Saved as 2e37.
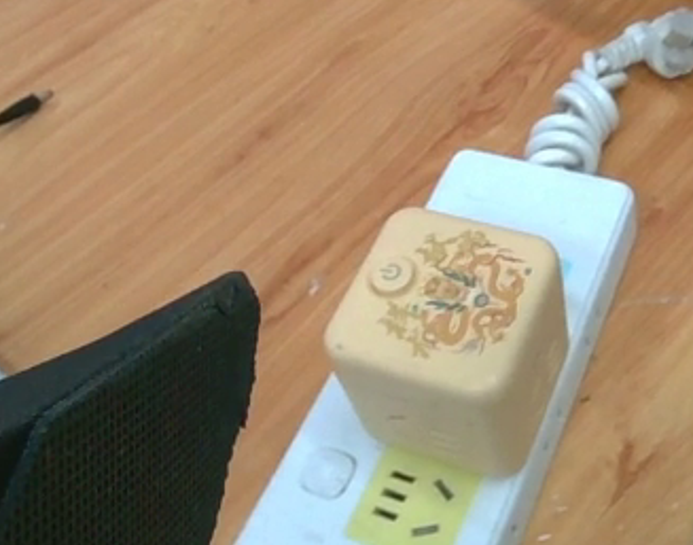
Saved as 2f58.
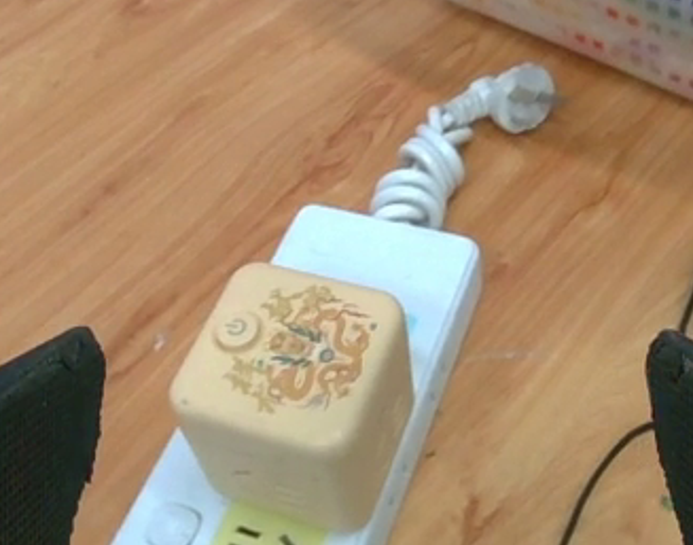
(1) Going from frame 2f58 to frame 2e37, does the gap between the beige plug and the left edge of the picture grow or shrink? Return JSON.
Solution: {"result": "grow"}
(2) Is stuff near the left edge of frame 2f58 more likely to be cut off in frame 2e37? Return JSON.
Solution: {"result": "no"}
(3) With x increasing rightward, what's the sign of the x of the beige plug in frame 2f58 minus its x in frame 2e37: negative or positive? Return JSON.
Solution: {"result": "negative"}
